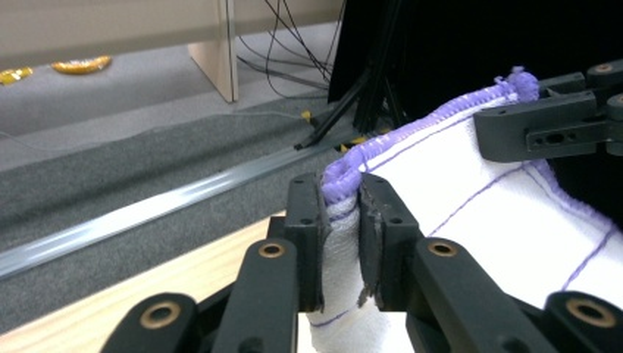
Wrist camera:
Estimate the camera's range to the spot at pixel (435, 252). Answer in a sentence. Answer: It's roughly 0.2ft from the lens.
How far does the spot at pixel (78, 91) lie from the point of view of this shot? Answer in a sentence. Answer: That's 4.9ft.
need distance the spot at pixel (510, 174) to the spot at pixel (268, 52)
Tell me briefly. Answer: Around 6.5ft, point to point.
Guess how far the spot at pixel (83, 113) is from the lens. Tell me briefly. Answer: 4.6ft, roughly.
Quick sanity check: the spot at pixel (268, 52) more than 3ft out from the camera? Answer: Yes.
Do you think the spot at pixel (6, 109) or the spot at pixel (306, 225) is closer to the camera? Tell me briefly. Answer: The spot at pixel (306, 225).
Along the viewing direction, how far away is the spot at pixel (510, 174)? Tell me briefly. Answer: 0.5ft or so.
